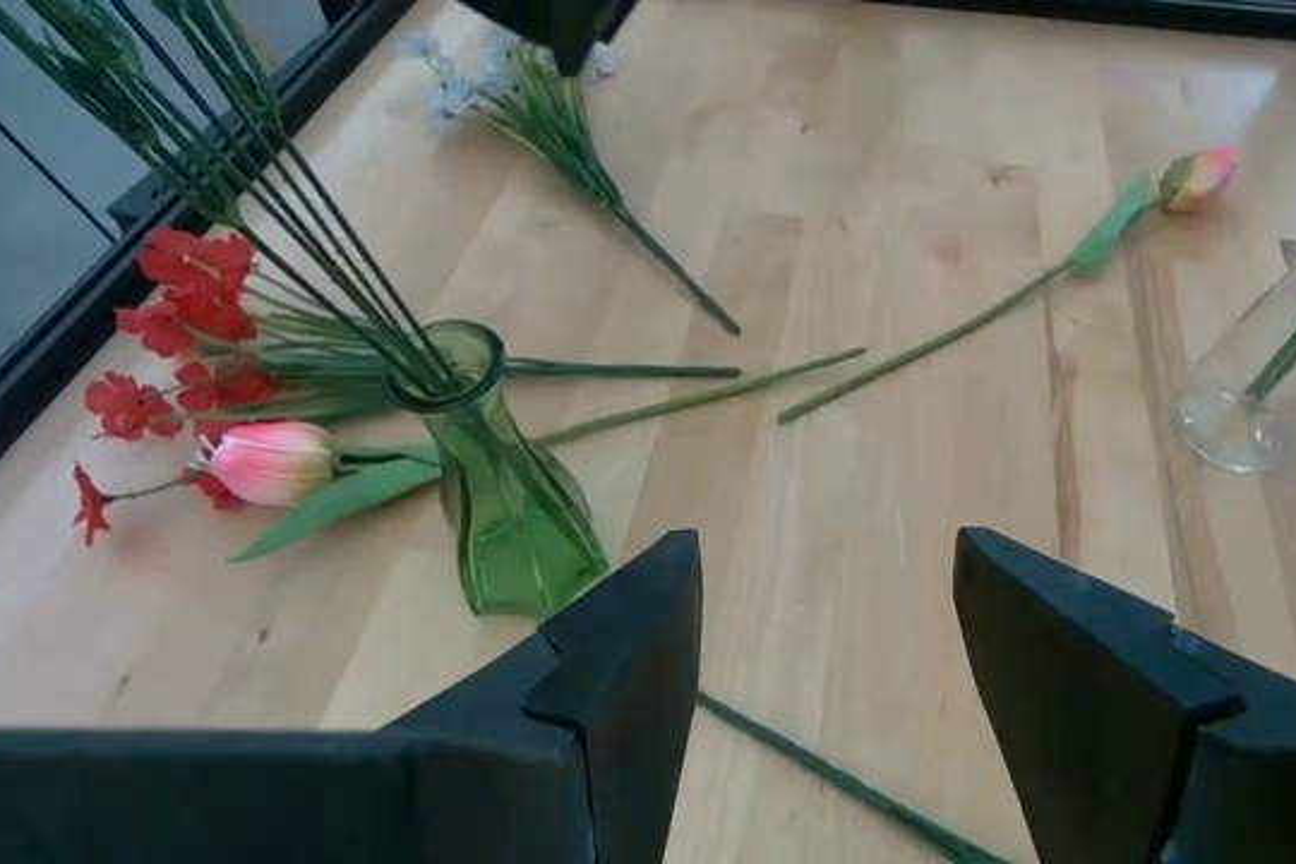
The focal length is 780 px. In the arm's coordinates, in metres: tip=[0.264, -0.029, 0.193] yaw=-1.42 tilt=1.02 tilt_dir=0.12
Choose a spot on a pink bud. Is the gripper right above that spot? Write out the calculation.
Pink bud: pixel (270, 459)
Where the gripper would land: (756, 859)
Offset right in the image ≈ -0.205 m
Offset up in the image ≈ 0.140 m
Image right, in the arm's axes = (cos(yaw), sin(yaw)) = (cos(-1.42), sin(-1.42)) = (0.150, -0.989)
Image up, in the arm's axes = (-sin(yaw), cos(yaw)) = (0.989, 0.150)
Move = offset right · image right + offset up · image up = -0.205 · (0.150, -0.989) + 0.140 · (0.989, 0.150) = (0.108, 0.224) m
Target = tip + move = (0.264, -0.029) + (0.108, 0.224) = (0.372, 0.195) m
Distance to move = √(0.108² + 0.224²) = 0.249 m
Lined up (within 0.02 m)? 0.249 ≥ 0.02, so no
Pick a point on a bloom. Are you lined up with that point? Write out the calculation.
Bloom: pixel (130, 406)
Where the gripper would land: (756, 859)
Offset right in the image ≈ -0.288 m
Offset up in the image ≈ 0.178 m
Image right, in the arm's axes = (cos(yaw), sin(yaw)) = (cos(-1.42), sin(-1.42)) = (0.150, -0.989)
Image up, in the arm's axes = (-sin(yaw), cos(yaw)) = (0.989, 0.150)
Move = offset right · image right + offset up · image up = -0.288 · (0.150, -0.989) + 0.178 · (0.989, 0.150) = (0.133, 0.312) m
Target = tip + move = (0.264, -0.029) + (0.133, 0.312) = (0.397, 0.283) m
Distance to move = √(0.133² + 0.312²) = 0.339 m
Lined up (within 0.02 m)? 0.339 ≥ 0.02, so no
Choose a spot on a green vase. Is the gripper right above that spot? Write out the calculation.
Green vase: pixel (514, 502)
Where the gripper would land: (756, 859)
Offset right in the image ≈ -0.092 m
Offset up in the image ≈ 0.107 m
Image right, in the arm's axes = (cos(yaw), sin(yaw)) = (cos(-1.42), sin(-1.42)) = (0.150, -0.989)
Image up, in the arm's axes = (-sin(yaw), cos(yaw)) = (0.989, 0.150)
Move = offset right · image right + offset up · image up = -0.092 · (0.150, -0.989) + 0.107 · (0.989, 0.150) = (0.092, 0.107) m
Target = tip + move = (0.264, -0.029) + (0.092, 0.107) = (0.356, 0.078) m
Distance to move = √(0.092² + 0.107²) = 0.141 m
Lined up (within 0.02 m)? 0.141 ≥ 0.02, so no
